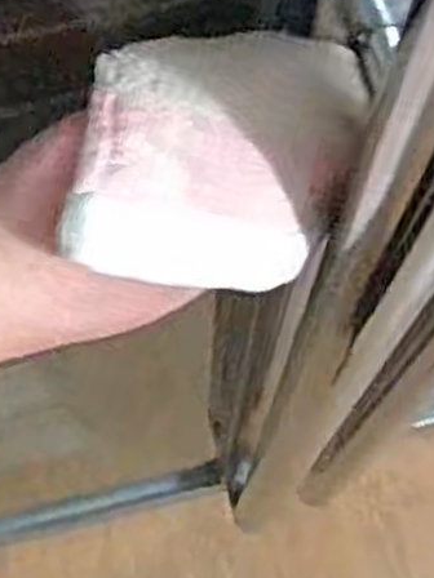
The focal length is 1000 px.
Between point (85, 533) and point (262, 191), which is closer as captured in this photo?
point (262, 191)

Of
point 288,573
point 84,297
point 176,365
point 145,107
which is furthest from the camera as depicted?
point 176,365

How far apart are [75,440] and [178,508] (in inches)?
7.51

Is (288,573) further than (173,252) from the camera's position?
Yes

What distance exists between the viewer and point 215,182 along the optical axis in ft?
1.088

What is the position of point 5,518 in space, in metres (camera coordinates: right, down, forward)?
(-0.277, 0.297, 1.355)

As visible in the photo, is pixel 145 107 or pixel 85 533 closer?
pixel 145 107

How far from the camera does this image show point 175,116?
319 mm

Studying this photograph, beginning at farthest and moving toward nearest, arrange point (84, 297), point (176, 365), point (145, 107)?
point (176, 365) → point (84, 297) → point (145, 107)

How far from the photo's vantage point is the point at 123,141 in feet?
1.047

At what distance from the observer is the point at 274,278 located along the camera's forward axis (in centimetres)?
36.0

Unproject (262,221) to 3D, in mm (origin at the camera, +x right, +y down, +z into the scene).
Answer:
(16, -24, 345)

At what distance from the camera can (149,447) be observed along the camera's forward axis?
1463mm

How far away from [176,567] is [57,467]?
0.731 feet

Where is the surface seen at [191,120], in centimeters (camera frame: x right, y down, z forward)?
(-0.8, -5.5, 32.0)

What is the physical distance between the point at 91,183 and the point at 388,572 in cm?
111.0

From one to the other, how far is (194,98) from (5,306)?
3.90 inches

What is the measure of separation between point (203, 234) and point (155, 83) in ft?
0.177

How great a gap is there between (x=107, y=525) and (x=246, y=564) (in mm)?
183

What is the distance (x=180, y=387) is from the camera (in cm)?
147.7

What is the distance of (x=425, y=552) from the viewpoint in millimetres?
1326

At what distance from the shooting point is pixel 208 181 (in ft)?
1.084

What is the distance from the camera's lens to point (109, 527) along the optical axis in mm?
1330
